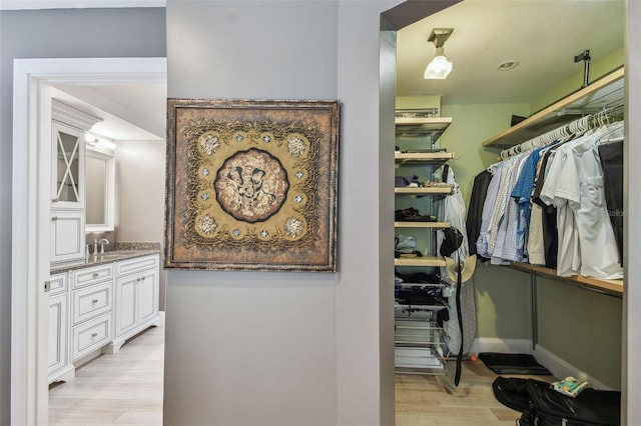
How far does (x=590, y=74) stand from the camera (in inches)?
92.1

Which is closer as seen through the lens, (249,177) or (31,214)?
(249,177)

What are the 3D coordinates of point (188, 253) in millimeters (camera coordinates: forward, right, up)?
(1335, -554, -171)

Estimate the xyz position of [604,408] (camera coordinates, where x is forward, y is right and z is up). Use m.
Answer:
(1.80, 1.61, -1.11)

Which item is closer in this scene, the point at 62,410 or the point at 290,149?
the point at 290,149

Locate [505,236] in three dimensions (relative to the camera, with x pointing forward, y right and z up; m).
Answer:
(2.31, 1.35, -0.17)

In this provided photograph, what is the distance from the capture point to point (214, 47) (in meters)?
1.35

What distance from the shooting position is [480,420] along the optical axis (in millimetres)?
2045

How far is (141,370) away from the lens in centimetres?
273

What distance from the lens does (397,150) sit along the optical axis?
8.79 ft

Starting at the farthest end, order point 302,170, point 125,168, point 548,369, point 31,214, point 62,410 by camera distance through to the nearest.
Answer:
point 125,168 → point 548,369 → point 62,410 → point 31,214 → point 302,170

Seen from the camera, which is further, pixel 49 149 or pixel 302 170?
pixel 49 149

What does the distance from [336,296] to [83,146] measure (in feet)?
10.2

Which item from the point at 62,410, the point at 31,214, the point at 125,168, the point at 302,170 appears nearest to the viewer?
the point at 302,170

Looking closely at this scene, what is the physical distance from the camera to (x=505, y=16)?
175 centimetres

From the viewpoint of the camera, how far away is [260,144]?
1318mm

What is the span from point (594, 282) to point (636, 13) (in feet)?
4.43

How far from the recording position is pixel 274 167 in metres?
1.31

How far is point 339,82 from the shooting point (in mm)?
1315

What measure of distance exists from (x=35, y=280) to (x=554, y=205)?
9.82ft

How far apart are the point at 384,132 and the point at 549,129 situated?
1988 millimetres

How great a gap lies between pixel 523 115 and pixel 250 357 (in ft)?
10.5

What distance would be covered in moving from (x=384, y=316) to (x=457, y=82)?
2168 mm
